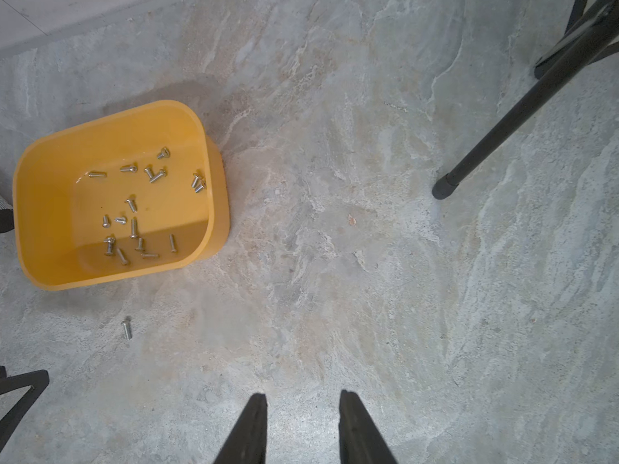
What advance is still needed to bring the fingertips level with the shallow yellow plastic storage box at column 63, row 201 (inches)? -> around 11.4 inches
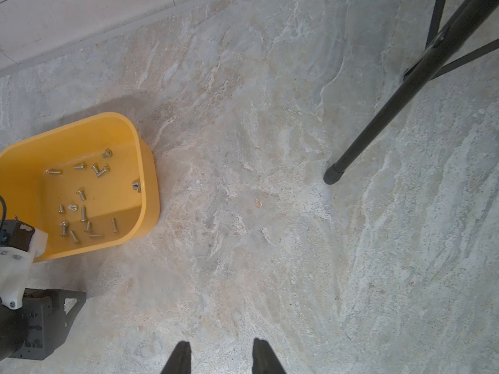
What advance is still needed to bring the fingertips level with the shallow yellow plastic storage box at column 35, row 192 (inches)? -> around 12.2 inches
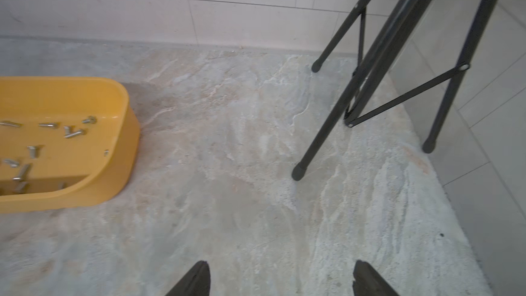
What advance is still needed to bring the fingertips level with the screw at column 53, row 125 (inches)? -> around 9.1 inches
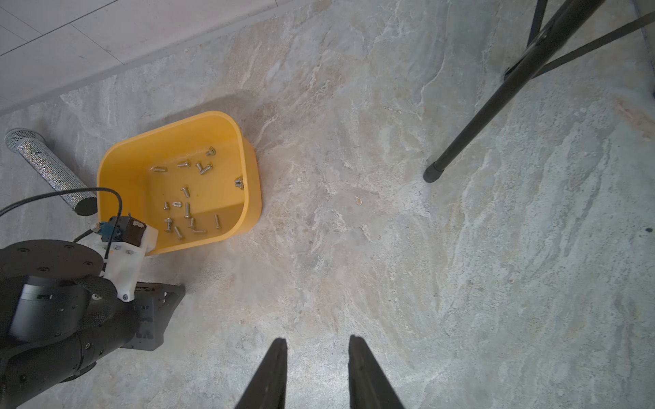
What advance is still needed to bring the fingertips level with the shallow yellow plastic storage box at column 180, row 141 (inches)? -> around 12.1 inches
